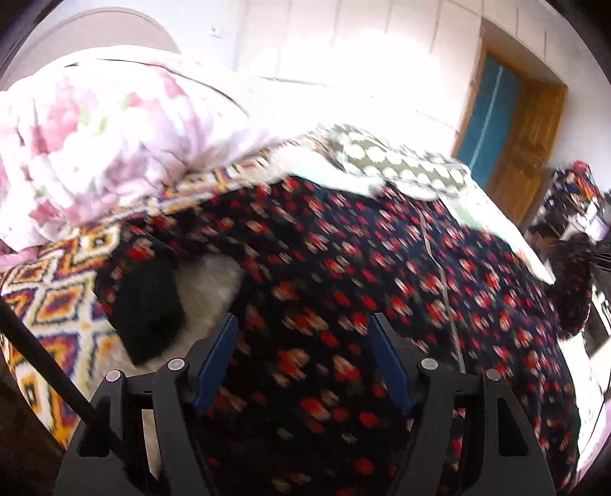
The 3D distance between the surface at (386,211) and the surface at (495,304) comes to 25.3 centimeters.
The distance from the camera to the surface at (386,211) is 40.8 centimeters.
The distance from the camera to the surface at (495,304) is 26.6 centimeters.
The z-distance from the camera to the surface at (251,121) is 45.1 centimeters.
